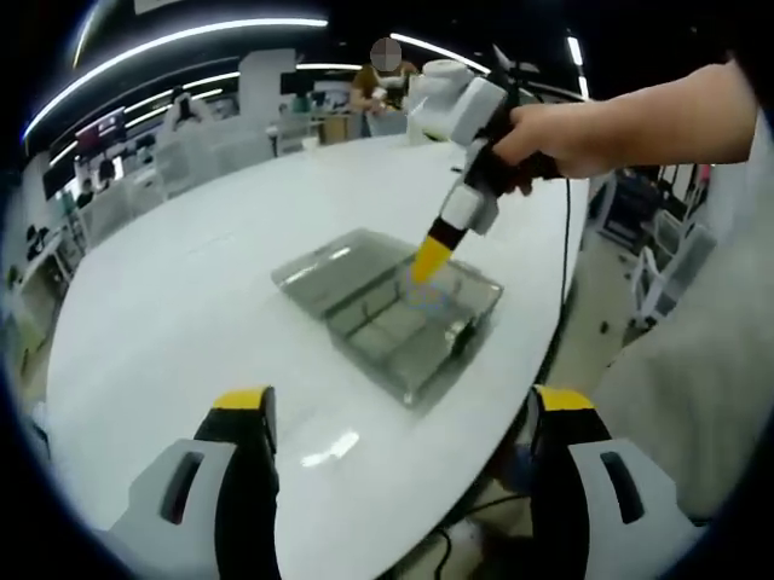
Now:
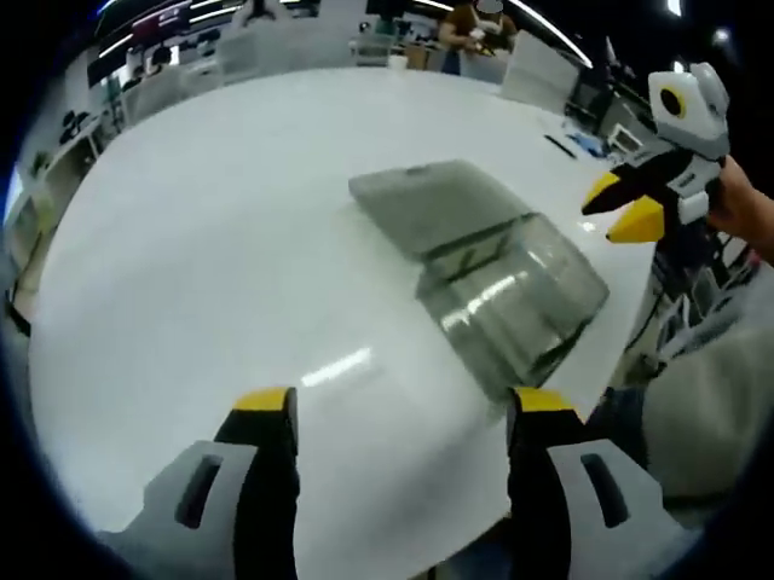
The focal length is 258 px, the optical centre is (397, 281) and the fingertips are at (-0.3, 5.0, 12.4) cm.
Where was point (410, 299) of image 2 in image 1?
[330, 352]
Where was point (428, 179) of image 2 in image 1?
[333, 253]
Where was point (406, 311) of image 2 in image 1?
[328, 363]
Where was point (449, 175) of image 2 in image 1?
[348, 245]
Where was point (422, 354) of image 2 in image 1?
[346, 389]
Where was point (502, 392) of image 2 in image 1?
[411, 400]
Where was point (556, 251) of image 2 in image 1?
[448, 275]
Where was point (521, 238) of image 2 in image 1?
[411, 277]
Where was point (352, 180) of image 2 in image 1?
[273, 272]
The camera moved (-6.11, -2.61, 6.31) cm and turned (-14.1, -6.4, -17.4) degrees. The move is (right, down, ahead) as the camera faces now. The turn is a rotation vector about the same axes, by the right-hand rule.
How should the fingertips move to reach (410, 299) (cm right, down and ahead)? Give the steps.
Same point in image 1: (330, 352)
Lens distortion: too large to triangulate
Depth by eye ≈ 20.7 cm
Right of the camera = (x - centre x) × depth / focal length = (410 - 397) × 20.7 / 258 = 1.0 cm
Down from the camera = (y - centre y) × depth / focal length = (299 - 281) × 20.7 / 258 = 1.4 cm
Offset = (right, down, depth) - fingertips = (1.0, 1.4, 20.7) - (-0.3, 5.0, 12.4) = (1.3, -3.6, 8.3) cm
Between the fingers? no
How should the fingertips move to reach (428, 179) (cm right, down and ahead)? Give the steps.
Same point in image 1: (333, 253)
Lens distortion: too large to triangulate
Depth by eye ≈ 28.0 cm
Right of the camera ≈ 3.6 cm
Down from the camera ≈ -11.7 cm
Offset = (right, down, depth) - fingertips = (3.6, -11.7, 28.0) - (-0.3, 5.0, 12.4) = (3.9, -16.7, 15.6) cm
Between the fingers? no
